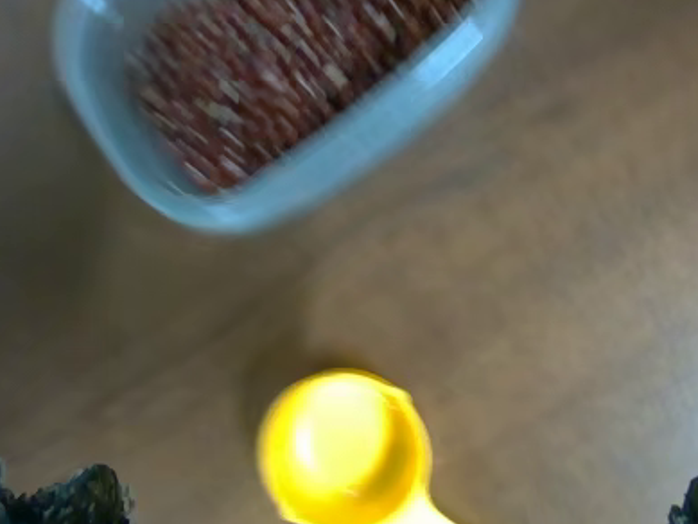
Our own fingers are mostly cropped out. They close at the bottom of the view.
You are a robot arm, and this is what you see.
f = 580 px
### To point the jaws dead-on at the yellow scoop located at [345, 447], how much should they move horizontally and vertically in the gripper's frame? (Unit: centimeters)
Move 2.6 centimeters to the left and 9.1 centimeters down.

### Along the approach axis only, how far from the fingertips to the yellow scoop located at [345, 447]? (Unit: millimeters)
Something like 123 millimeters.

